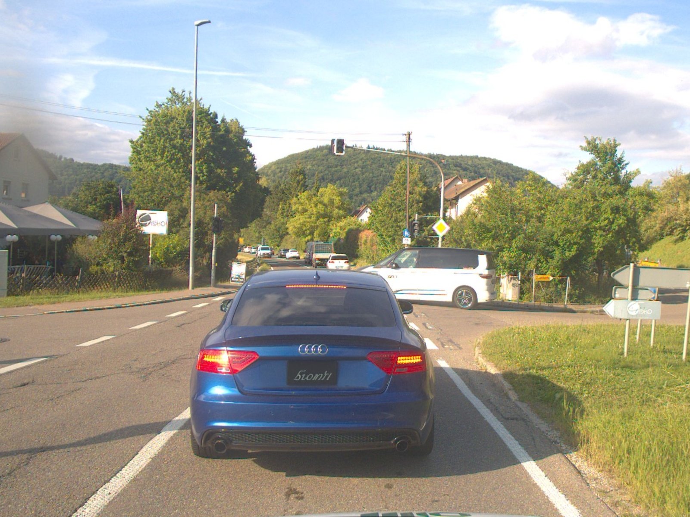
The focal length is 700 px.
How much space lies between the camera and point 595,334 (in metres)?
14.3

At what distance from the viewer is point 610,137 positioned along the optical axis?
28.1 meters

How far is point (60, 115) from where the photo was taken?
43.6 m

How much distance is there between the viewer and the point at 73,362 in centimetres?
1047

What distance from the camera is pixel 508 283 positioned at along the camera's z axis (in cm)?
2812

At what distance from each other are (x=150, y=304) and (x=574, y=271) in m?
15.7

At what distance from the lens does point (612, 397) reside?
7.54m

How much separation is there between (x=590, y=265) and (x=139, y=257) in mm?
19251

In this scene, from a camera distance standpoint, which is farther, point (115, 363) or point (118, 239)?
point (118, 239)

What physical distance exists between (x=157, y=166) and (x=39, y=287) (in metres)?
42.5

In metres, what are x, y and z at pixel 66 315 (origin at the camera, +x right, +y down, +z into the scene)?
(-7.76, 1.50, 19.81)

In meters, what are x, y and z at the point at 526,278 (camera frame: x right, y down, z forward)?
(7.25, 0.76, 27.53)

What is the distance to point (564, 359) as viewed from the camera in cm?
987

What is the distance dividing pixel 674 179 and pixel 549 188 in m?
57.4

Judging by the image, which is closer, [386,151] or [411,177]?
[386,151]

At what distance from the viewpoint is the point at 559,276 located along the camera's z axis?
27.0 metres

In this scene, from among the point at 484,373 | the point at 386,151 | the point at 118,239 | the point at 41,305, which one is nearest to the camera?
the point at 484,373

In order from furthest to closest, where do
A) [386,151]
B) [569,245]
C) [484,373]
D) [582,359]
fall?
1. [386,151]
2. [569,245]
3. [582,359]
4. [484,373]

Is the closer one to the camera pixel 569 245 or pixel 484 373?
pixel 484 373

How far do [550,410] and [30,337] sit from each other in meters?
11.1

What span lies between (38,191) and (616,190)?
145 feet

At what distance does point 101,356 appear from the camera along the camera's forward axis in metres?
11.2

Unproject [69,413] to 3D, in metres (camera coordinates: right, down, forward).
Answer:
(-2.67, 1.44, 6.89)
